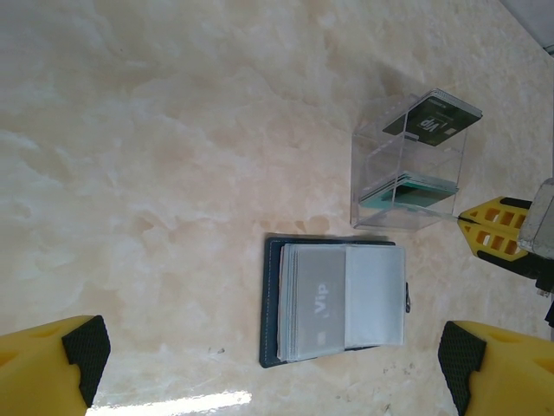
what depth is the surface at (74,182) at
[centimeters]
about 20.5cm
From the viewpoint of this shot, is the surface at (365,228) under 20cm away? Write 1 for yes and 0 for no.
0
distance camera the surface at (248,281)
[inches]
about 10.6in
